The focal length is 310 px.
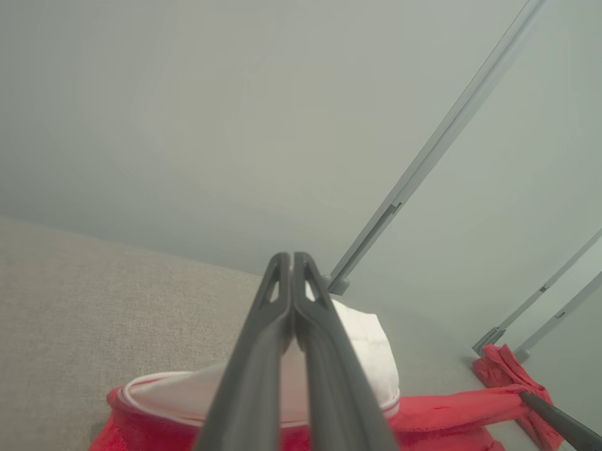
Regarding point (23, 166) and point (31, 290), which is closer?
point (31, 290)

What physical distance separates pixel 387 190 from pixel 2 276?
27.52 inches

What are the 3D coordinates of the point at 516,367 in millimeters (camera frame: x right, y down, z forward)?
(330, 218, 455)

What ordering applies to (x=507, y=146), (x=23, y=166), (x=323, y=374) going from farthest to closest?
(x=507, y=146) > (x=23, y=166) > (x=323, y=374)

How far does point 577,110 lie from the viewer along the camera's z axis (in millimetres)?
783

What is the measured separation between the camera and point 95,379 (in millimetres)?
180

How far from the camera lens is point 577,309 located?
108.4cm

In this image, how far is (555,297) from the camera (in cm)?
114.9

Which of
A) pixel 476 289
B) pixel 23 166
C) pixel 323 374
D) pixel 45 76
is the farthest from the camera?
pixel 476 289

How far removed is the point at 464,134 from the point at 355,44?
356 mm

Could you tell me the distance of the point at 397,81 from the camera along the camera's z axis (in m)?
0.612

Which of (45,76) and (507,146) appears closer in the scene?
(45,76)

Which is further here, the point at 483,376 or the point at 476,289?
the point at 476,289

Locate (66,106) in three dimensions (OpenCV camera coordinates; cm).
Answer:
(-34.5, -17.6, 44.2)

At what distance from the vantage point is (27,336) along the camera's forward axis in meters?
0.181

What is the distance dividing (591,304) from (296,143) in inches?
48.30

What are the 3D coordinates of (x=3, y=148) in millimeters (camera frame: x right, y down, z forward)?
(-444, -116, 439)

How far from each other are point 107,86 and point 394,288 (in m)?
0.868

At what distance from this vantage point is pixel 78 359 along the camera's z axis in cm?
18.5

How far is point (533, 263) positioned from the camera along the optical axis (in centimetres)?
110.2

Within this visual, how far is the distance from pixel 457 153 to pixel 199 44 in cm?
61.4

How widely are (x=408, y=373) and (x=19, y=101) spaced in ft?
2.118

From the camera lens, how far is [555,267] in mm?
1169
